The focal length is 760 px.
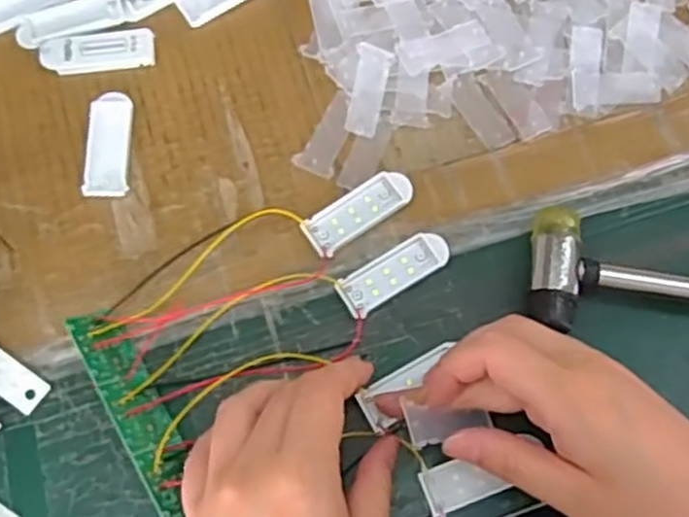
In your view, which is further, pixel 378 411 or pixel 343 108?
pixel 343 108

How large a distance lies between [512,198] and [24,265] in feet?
0.80

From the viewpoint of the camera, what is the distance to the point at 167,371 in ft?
1.18

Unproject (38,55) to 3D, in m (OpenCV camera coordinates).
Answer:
(-0.163, -0.108, 0.416)

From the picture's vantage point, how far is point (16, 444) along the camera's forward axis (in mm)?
352

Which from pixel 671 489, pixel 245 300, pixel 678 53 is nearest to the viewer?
pixel 671 489

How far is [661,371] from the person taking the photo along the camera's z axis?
0.36 meters

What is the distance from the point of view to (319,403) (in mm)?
294

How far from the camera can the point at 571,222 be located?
0.36m

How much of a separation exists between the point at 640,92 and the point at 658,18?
0.140 feet

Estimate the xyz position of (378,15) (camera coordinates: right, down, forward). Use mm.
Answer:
(18, -131, 412)

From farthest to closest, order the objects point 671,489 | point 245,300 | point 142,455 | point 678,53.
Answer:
point 678,53
point 245,300
point 142,455
point 671,489

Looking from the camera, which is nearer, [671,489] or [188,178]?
[671,489]

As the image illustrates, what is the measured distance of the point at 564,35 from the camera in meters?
0.41

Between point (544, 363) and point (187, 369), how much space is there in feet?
0.55

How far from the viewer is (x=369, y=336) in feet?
1.20

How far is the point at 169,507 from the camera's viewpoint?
32.2 cm

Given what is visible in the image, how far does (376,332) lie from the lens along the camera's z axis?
36.8 cm

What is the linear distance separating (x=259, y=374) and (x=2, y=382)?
0.12 metres

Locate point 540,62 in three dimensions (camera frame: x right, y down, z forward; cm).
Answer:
(10.4, -10.4, 40.1)

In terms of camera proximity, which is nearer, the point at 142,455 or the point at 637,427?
the point at 637,427

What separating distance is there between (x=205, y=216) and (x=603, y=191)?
20.5cm

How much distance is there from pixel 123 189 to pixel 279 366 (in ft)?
0.40
